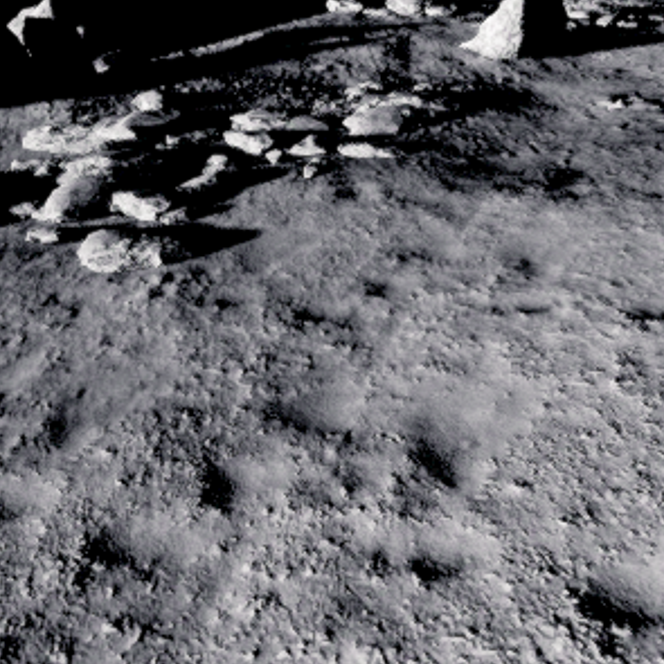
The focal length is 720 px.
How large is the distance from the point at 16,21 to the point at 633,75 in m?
17.6

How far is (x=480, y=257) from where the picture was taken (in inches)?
399

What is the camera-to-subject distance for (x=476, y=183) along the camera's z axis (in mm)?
13199

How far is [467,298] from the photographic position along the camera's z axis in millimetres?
9046

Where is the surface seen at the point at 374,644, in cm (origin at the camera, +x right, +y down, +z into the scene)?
(28, 208, 458)

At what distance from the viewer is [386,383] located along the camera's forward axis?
7657 mm

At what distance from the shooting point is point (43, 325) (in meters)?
10.6

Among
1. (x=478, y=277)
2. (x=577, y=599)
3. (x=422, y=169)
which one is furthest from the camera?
(x=422, y=169)

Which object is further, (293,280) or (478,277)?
(293,280)

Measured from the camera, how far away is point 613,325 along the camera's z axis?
7.52m

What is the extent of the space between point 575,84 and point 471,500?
663 inches

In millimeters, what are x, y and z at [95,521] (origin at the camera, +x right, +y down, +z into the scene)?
(-2024, 1691, 6578)

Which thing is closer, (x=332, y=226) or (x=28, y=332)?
(x=28, y=332)

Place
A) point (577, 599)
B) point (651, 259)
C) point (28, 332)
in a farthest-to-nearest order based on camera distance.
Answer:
point (28, 332) > point (651, 259) > point (577, 599)

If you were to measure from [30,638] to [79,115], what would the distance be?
1706cm

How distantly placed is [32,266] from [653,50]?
19.4 metres

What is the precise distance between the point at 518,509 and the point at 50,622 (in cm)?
364

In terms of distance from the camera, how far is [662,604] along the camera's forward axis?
13.7 ft

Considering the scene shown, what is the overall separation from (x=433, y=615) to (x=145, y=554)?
8.50 feet

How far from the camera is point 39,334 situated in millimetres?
10370

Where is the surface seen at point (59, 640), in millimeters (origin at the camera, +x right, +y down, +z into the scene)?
(-1952, 2270, 5394)

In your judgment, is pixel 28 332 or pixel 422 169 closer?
pixel 28 332

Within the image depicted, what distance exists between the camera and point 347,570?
5293 millimetres
